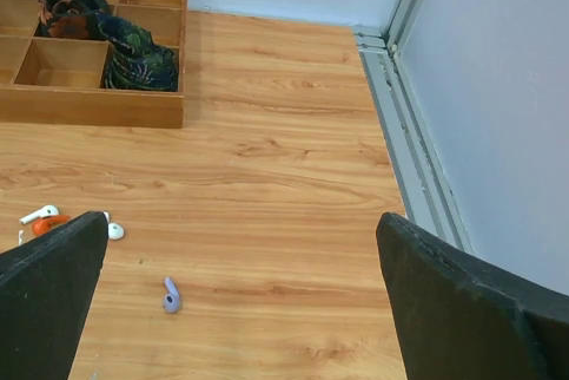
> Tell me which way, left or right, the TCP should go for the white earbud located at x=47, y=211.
left
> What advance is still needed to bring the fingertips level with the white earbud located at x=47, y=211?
6.1 inches
